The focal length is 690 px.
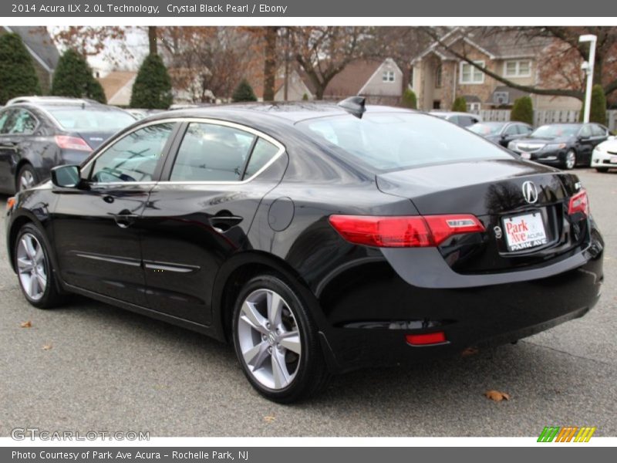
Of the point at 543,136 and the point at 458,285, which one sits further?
the point at 543,136

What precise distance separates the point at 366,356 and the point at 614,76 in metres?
50.9

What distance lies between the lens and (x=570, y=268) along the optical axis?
3.63 metres

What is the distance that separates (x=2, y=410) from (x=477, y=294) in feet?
8.48

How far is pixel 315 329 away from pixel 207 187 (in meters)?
1.18

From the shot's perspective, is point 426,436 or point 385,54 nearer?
point 426,436

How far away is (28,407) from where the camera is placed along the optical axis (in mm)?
3779

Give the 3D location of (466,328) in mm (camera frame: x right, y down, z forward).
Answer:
(748, 457, 3277)

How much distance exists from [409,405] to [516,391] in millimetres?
642

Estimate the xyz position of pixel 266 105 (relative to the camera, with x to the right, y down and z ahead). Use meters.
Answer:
(-0.28, -0.84, 4.61)

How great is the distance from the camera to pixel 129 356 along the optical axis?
180 inches

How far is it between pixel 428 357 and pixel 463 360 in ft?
3.79

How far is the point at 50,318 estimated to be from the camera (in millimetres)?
5441

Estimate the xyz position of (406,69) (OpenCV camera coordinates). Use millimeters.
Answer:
(10288, -16904, 72688)

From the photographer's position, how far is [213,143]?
14.1 feet

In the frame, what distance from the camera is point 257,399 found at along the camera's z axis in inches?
153

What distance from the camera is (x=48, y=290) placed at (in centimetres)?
552

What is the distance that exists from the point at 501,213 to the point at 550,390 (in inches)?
47.1

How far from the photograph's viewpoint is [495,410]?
3.67 meters

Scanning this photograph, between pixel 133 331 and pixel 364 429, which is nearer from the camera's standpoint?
pixel 364 429

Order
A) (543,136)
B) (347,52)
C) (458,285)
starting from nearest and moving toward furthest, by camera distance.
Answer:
(458,285), (543,136), (347,52)

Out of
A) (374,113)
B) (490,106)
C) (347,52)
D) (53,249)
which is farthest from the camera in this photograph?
(490,106)

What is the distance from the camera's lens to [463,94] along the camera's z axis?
2224 inches
